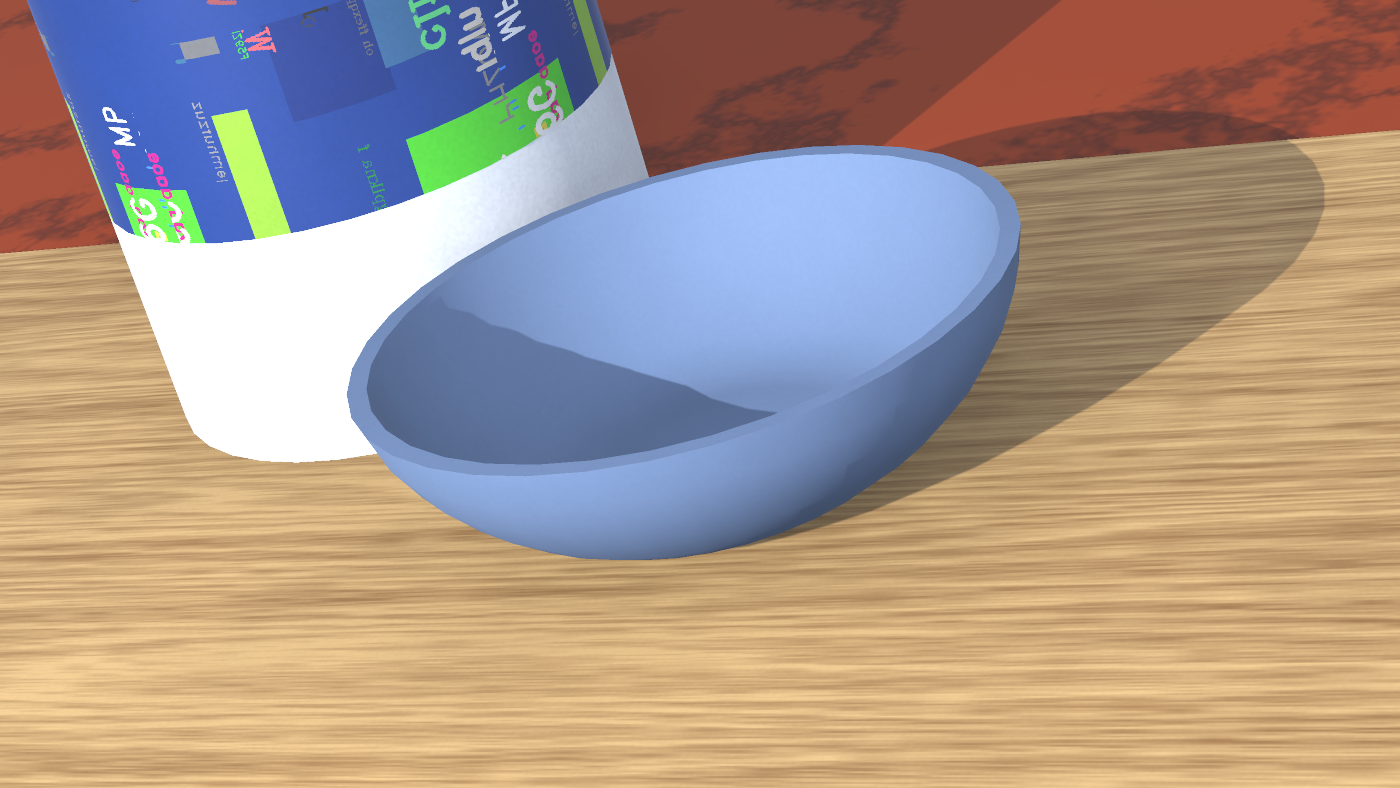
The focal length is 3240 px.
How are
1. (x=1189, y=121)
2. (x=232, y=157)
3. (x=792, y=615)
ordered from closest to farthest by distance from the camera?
(x=792, y=615) → (x=232, y=157) → (x=1189, y=121)

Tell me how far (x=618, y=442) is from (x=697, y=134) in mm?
136

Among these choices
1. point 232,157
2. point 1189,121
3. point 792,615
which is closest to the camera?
point 792,615

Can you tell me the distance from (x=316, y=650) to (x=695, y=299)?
8.7cm

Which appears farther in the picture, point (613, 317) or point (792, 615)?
point (613, 317)

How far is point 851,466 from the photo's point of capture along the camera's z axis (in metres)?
0.434

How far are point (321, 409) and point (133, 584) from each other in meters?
0.042

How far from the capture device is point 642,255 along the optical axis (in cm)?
51.0

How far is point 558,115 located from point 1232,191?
4.29 inches

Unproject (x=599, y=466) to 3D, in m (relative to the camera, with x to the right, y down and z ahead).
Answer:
(-0.013, 0.010, 0.425)

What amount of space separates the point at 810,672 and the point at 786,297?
0.097 meters

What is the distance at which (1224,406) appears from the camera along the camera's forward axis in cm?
45.7

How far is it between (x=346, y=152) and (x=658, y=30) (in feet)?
0.609

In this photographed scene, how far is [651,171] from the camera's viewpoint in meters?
0.602

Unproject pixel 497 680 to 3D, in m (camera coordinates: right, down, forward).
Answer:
(-0.028, 0.039, 0.443)

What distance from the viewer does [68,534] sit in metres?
0.524

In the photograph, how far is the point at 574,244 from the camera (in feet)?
1.669

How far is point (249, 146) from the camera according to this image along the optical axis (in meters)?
0.497

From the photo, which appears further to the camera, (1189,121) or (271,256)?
(1189,121)

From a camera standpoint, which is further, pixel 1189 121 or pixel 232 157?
pixel 1189 121

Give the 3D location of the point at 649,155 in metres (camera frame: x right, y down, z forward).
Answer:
(-0.010, -0.045, 0.610)

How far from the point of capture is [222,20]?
488mm

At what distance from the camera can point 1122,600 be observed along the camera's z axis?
1.369 feet
